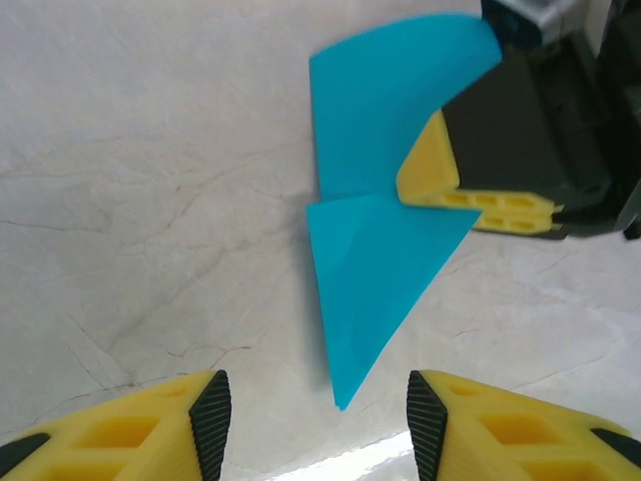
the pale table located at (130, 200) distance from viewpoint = 0.179 meters
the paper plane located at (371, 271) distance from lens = 0.184 meters
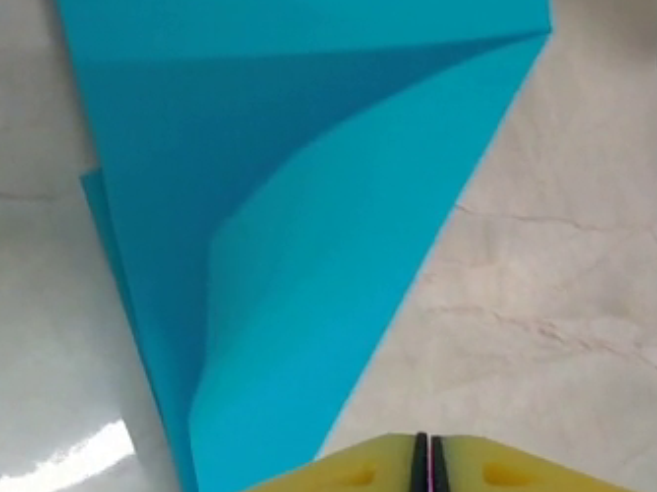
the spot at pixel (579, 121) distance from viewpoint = 0.192 meters
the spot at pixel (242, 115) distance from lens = 0.142 meters
